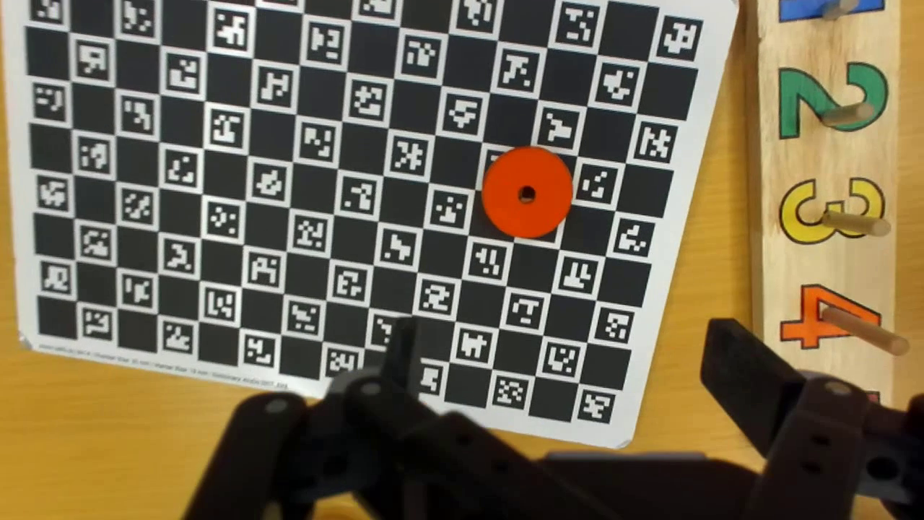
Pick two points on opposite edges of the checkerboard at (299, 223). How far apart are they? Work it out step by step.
True span ~ 30.2 cm
Endpoints: (15, 223), (683, 223)
Span in the image = 683 - 15 = 668 px
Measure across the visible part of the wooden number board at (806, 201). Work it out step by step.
True span ~ 5.6 cm
Endpoints: (754, 201), (896, 201)
Span in the image = 896 - 754 = 142 px
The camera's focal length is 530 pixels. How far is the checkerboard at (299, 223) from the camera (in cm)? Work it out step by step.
Depth = focal length * true span / span in the image = 530 * 30.2 / 668 = 24.0 cm
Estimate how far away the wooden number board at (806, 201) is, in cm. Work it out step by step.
Depth = focal length * true span / span in the image = 530 * 5.6 / 142 = 20.9 cm
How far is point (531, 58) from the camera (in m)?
0.213
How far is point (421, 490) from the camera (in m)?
0.095
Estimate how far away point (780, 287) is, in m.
0.226
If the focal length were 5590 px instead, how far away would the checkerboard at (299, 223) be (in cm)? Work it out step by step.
Depth = focal length * true span / span in the image = 5590 * 30.2 / 668 = 252.7 cm
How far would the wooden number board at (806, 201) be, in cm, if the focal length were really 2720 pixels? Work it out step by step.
Depth = focal length * true span / span in the image = 2720 * 5.6 / 142 = 107.3 cm
